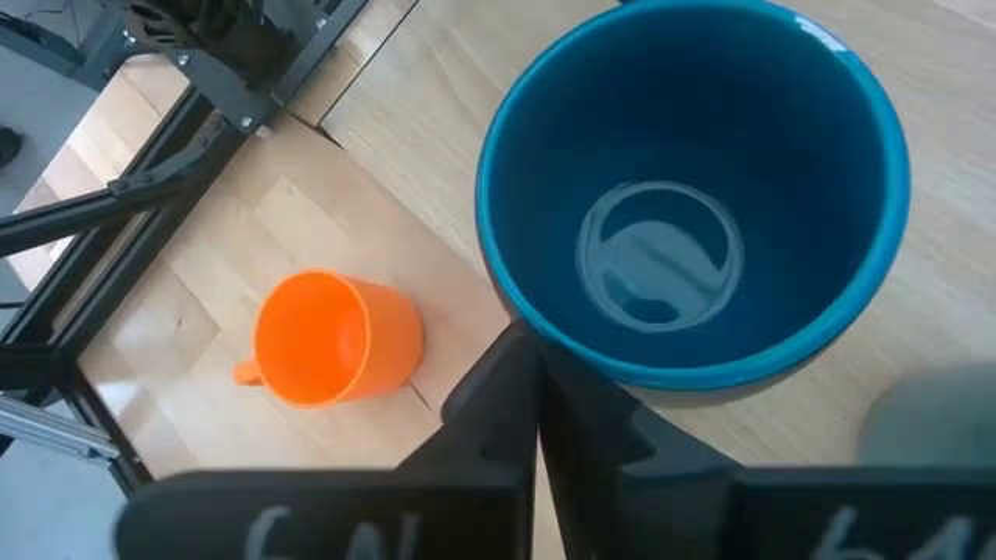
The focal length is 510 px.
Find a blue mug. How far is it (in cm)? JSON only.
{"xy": [693, 171], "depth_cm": 15.4}
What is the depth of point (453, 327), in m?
0.382
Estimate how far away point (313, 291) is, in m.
0.340
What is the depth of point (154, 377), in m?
0.464
